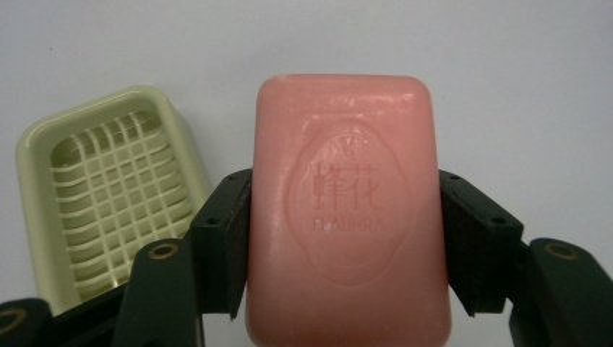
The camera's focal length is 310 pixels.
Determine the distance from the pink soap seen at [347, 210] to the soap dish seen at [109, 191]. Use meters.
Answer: 0.163 meters
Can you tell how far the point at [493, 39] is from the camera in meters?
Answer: 0.239 meters
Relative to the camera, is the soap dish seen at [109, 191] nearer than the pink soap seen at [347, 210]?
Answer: no
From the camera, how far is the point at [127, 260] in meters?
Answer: 0.164 meters
